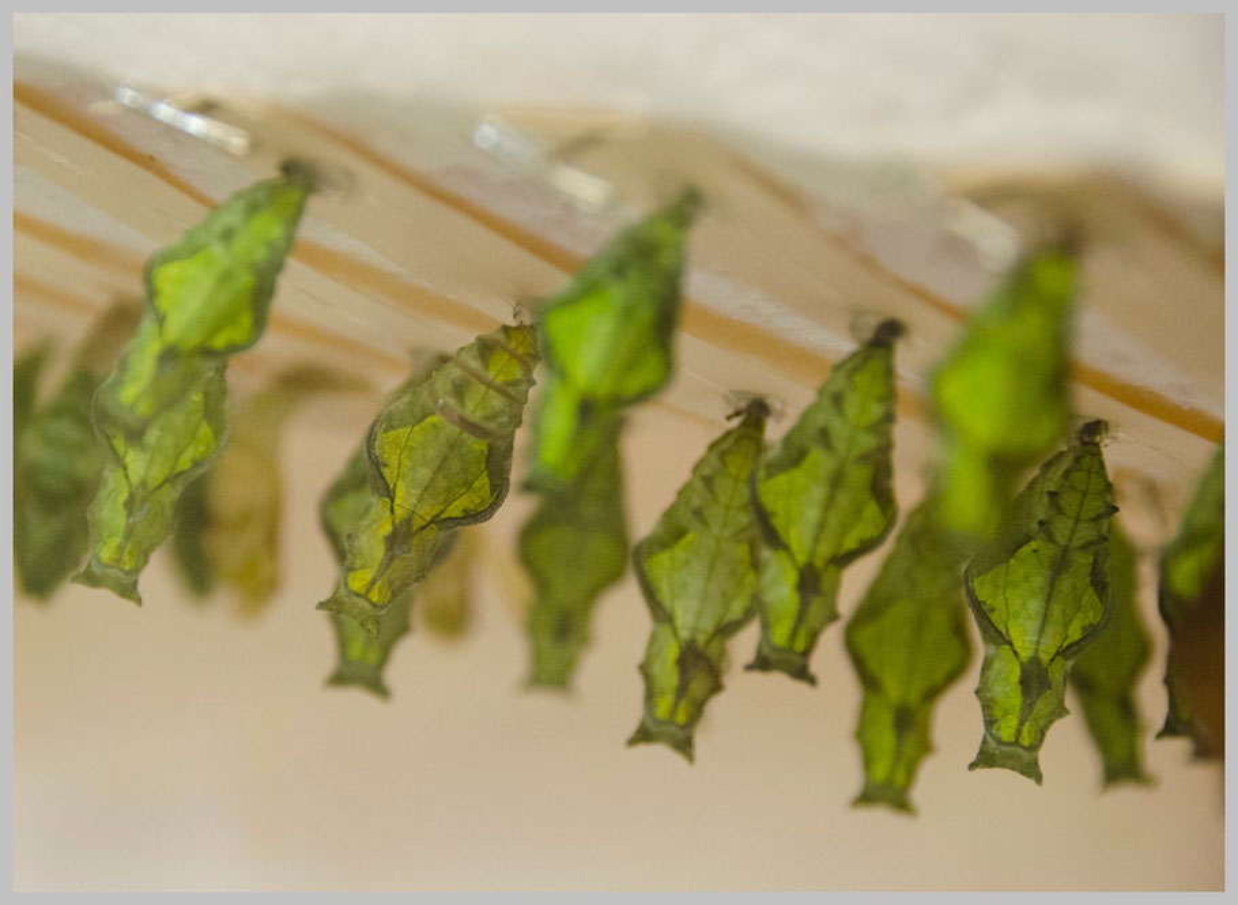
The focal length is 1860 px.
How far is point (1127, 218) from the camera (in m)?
0.141
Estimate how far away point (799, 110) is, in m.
0.143
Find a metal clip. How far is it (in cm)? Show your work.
Position in the image: (540, 163)
Edge pixels: (475, 127), (612, 202)
Size in the image = √((612 − 475)² + (202 − 127)²) = 156 px
True size ≈ 1.3 cm
Depth = focal length × true size / size in the image = 1860 × 1.3 / 156 = 15.5 cm
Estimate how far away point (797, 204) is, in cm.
15.1
